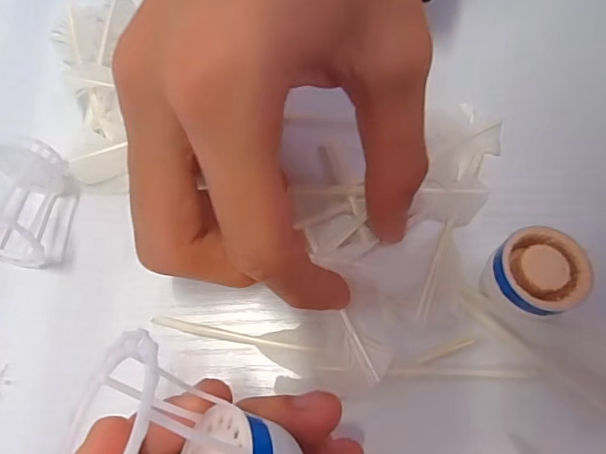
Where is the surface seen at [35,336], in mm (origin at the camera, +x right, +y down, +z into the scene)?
(-93, 38, 167)

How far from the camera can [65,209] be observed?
18.0cm

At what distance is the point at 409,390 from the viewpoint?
0.528ft

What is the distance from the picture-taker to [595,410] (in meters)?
0.157

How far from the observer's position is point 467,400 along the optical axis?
160 mm

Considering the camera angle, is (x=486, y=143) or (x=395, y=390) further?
(x=486, y=143)

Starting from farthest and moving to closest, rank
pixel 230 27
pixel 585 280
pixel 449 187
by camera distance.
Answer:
pixel 449 187, pixel 585 280, pixel 230 27

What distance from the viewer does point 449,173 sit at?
6.93 inches

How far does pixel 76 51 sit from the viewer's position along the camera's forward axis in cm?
19.0

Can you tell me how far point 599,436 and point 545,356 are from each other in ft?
0.089

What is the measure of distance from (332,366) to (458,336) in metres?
0.043

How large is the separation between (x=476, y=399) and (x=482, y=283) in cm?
3.8

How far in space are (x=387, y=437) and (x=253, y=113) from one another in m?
0.111

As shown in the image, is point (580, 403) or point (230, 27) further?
point (580, 403)

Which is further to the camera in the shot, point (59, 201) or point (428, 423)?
point (59, 201)

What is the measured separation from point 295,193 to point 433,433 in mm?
90

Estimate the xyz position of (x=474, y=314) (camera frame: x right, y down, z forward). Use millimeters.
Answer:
(57, 29, 166)

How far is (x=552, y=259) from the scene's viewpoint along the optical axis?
151 mm

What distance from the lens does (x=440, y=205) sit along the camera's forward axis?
0.577ft

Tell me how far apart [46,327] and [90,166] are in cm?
6.0

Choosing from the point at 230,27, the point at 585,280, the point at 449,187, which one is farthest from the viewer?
the point at 449,187

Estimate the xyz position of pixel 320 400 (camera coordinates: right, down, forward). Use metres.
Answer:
(0.004, 0.045, 0.127)

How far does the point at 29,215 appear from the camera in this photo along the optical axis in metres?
0.179
